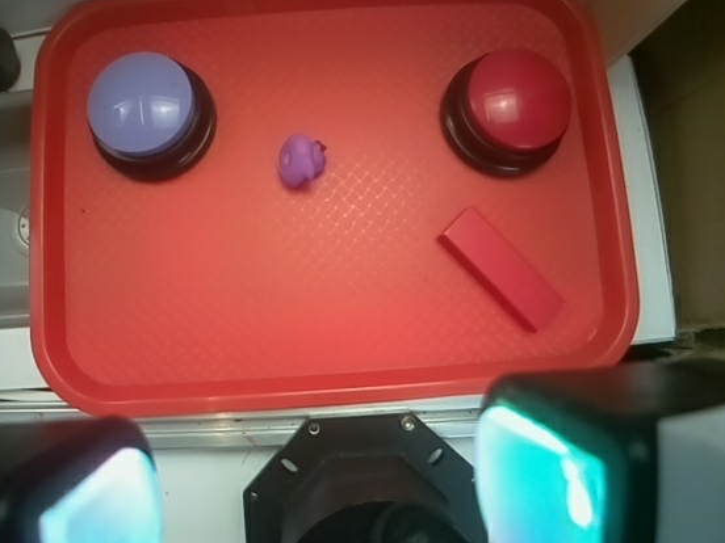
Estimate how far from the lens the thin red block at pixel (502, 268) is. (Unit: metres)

0.294 m.

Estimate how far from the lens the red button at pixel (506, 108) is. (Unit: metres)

0.287 m.

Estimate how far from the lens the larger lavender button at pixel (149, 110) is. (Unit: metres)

0.252 m.

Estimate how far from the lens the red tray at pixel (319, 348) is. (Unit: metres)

0.280 m.

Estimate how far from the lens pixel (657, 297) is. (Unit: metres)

0.318 m.

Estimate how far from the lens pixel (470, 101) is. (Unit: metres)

0.285 m.

